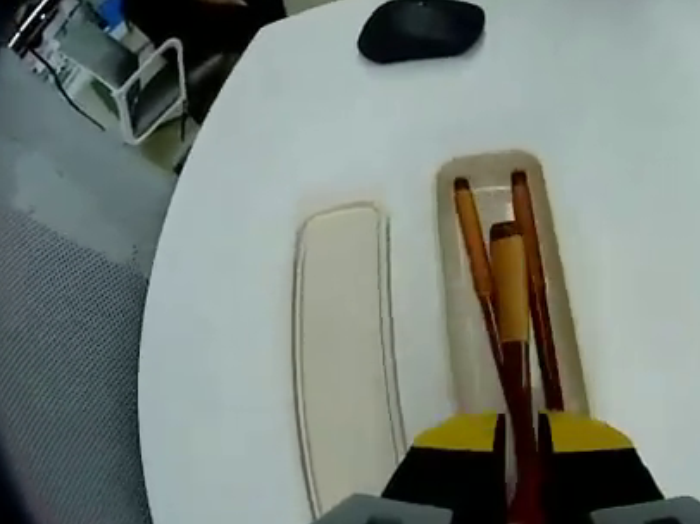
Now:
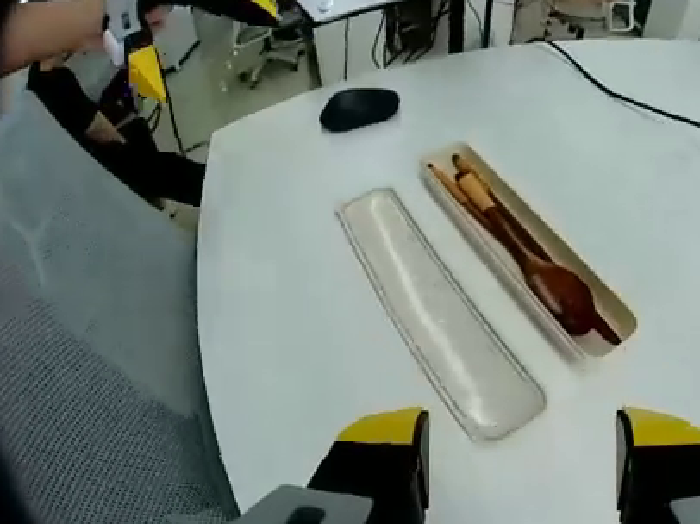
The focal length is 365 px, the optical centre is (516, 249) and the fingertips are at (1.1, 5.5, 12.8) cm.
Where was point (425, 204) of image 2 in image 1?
[420, 249]
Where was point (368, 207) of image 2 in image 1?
[338, 226]
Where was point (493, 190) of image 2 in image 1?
[546, 283]
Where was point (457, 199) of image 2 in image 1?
[471, 276]
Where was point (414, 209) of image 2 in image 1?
[400, 253]
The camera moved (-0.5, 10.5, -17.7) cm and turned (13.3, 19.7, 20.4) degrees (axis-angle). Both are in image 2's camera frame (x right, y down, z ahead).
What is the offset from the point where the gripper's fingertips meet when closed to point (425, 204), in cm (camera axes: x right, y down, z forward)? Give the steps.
Same point in image 1: (420, 249)
Lens distortion: small
Corrected for the turn = (420, 249) rotated by (-13.3, -19.7, -20.4) degrees = (285, 409)
Parallax in y = 409 - 204 = 205 px
Pixels from centre = 409 - 249 = 160 px
Depth = (focal length * move down - pixels from centre * move ahead) / parallax = (365 * 10.5 - 160 * (-17.7)) / 205 = (3832.5 - (-2832)) / 205 = 6664.5 / 205 = 32.5 cm
Right of the camera ≈ -8.4 cm
Down from the camera ≈ -4.2 cm
Offset = (right, down, depth) - fingertips = (-8.4, -4.2, 32.5) - (1.1, 5.5, 12.8) = (-9.5, -9.7, 19.7) cm
Between the fingers? no
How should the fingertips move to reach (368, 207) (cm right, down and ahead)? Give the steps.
Same point in image 1: (338, 226)
Lens distortion: large, but it has little effect on this depth
Corrected for the turn = (338, 226) rotated by (-13.3, -19.7, -20.4) degrees = (155, 429)
Parallax in y = 429 - 207 = 222 px
Pixels from centre = 429 - 249 = 180 px
Depth = (focal length * move down - pixels from centre * move ahead) / parallax = (365 * 10.5 - 180 * (-17.7)) / 222 = (3832.5 - (-3186)) / 222 = 7018.5 / 222 = 31.6 cm
Right of the camera ≈ -13.7 cm
Down from the camera ≈ -3.9 cm
Offset = (right, down, depth) - fingertips = (-13.7, -3.9, 31.6) - (1.1, 5.5, 12.8) = (-14.8, -9.4, 18.8) cm
Between the fingers? no
